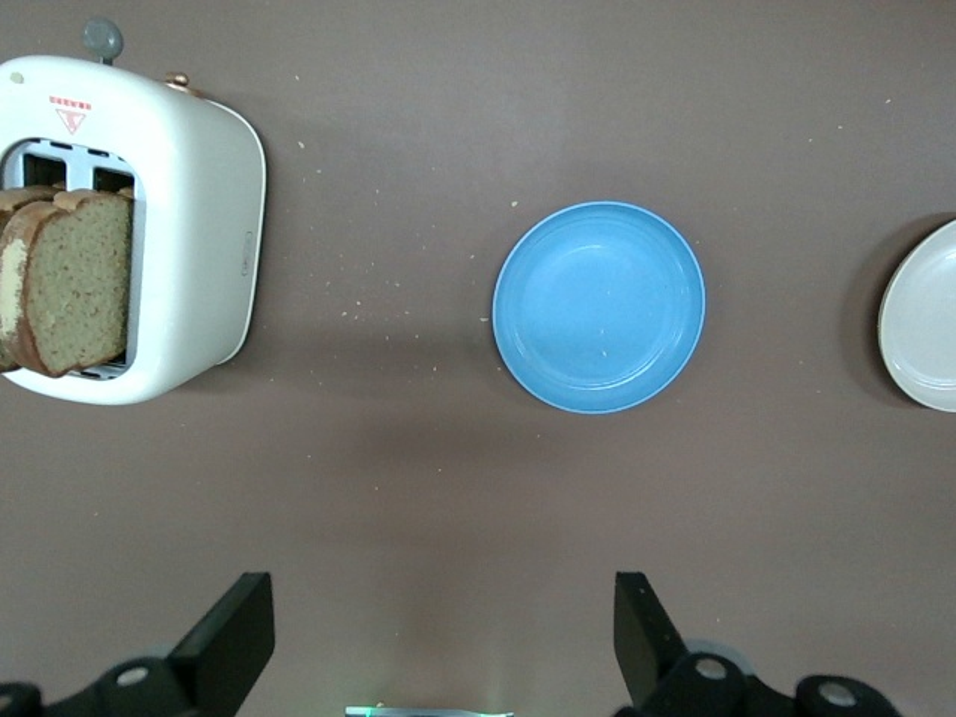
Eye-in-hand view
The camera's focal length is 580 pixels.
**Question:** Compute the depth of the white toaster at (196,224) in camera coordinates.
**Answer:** 390 mm

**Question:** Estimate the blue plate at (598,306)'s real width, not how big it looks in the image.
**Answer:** 200 mm

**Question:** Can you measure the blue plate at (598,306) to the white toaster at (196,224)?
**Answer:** 345 mm

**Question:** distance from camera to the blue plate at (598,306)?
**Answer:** 550 mm

